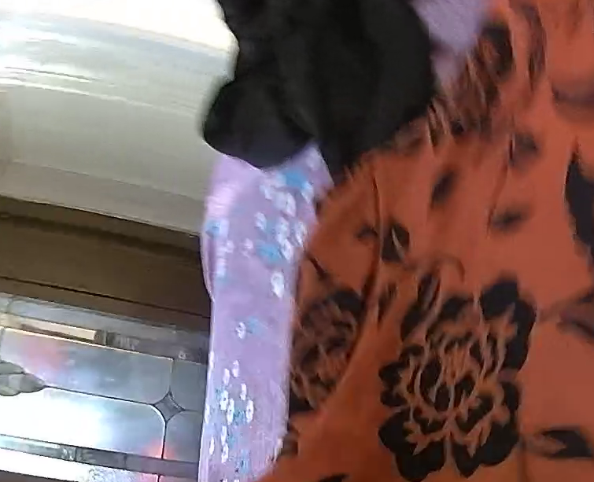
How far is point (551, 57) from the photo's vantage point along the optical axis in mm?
181

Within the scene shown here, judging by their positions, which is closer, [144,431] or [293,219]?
[293,219]

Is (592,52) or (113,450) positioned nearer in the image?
(592,52)

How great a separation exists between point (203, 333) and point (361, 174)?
835 mm

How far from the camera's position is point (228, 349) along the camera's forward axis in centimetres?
58.1

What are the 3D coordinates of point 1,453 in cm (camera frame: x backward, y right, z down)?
(-72.4, -56.1, 37.0)

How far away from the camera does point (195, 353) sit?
1020 mm

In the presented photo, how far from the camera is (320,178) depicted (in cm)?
45.0

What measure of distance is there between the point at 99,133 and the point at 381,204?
891 millimetres

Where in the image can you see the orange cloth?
(555, 320)

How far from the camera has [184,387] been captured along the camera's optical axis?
969mm

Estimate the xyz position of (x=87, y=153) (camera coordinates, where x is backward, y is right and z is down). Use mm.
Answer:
(-1039, -467, -225)

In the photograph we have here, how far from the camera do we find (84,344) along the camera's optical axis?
921 millimetres

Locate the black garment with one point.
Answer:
(311,21)

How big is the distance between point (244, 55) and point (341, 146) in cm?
25.0

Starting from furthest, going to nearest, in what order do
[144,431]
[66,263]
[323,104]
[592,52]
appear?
[66,263] → [144,431] → [323,104] → [592,52]

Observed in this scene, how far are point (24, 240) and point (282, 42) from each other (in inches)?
32.60

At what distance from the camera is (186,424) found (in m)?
0.927

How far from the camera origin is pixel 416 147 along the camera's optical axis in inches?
10.19
